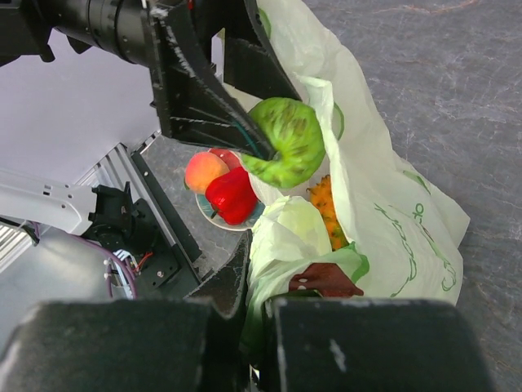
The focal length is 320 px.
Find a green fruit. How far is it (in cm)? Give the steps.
Pixel: (289, 122)
Edges: (277, 187), (293, 99)
Apparent size = sqrt((293 - 277)^2 + (187 - 99)^2) = 89 px
Real size ≈ 6.9 cm
Depth = focal length * real size / apparent size = 320 * 6.9 / 89 = 24.8 cm
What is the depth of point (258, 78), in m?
0.27
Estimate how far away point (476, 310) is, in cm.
35.8
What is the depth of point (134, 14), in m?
0.22
